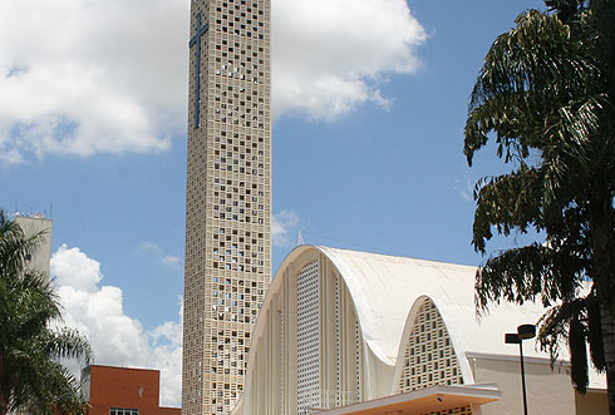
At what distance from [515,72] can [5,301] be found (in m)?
15.4

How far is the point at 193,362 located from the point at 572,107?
4188 cm

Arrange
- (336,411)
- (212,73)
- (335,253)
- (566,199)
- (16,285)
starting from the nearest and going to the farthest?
(566,199), (16,285), (336,411), (335,253), (212,73)

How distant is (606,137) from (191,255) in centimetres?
4373

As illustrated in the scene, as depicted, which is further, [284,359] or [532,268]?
[284,359]

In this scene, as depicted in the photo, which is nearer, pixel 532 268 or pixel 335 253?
pixel 532 268

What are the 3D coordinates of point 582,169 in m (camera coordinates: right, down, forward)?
(4.94, -0.67, 17.35)

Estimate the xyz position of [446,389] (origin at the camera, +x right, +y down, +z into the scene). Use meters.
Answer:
(4.33, 5.69, 29.83)

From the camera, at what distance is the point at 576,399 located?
3338cm

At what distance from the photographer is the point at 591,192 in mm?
19064

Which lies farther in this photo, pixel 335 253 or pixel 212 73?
pixel 212 73

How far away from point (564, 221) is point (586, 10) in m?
4.30

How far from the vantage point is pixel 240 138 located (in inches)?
2383

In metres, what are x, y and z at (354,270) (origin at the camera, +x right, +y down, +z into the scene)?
(2.01, 2.69, 40.92)

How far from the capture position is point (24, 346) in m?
26.3

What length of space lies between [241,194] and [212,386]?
12.1 m

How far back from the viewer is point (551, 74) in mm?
18308

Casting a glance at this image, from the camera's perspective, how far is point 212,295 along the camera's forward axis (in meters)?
56.7

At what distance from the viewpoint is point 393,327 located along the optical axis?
38.7 m

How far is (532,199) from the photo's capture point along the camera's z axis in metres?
18.7

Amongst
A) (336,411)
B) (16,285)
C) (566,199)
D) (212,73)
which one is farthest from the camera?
(212,73)

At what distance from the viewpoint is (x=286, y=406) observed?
44.5 m

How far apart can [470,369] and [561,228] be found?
13632 mm
